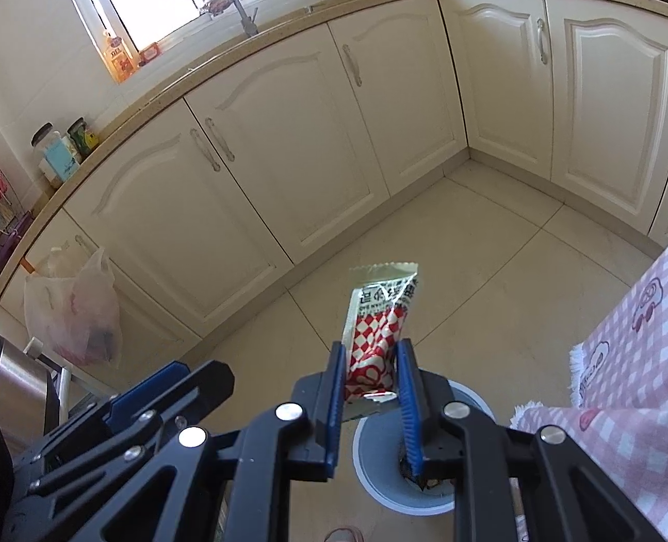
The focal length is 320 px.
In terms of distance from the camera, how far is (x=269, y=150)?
0.83 m

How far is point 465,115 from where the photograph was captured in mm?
1075

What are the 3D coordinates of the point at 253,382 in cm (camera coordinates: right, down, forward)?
(-26.7, 35.7, 96.7)

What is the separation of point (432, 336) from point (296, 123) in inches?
27.71

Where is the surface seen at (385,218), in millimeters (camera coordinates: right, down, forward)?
(195, -202, 1195)

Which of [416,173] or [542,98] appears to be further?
[416,173]

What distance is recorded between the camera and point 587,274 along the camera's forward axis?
28.64 inches

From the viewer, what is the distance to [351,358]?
12.1 centimetres

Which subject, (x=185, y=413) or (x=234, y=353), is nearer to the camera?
(x=185, y=413)

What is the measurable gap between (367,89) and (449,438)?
3.222 ft

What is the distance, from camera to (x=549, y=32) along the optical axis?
1.694ft

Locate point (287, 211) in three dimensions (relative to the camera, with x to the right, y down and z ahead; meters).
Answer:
(-0.146, -0.184, 0.970)

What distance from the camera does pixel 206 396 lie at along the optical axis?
0.12m

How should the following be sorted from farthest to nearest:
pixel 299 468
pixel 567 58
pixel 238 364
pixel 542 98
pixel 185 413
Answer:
pixel 238 364 > pixel 542 98 > pixel 567 58 > pixel 185 413 > pixel 299 468

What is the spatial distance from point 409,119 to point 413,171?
0.21m

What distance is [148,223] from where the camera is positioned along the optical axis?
0.77m

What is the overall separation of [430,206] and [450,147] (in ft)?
0.89

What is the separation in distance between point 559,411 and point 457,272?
2.503 ft

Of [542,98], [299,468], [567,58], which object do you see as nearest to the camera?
[299,468]

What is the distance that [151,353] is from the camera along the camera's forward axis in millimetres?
986

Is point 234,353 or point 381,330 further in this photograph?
point 234,353

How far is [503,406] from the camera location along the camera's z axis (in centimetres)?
63.7

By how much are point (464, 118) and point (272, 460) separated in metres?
1.33
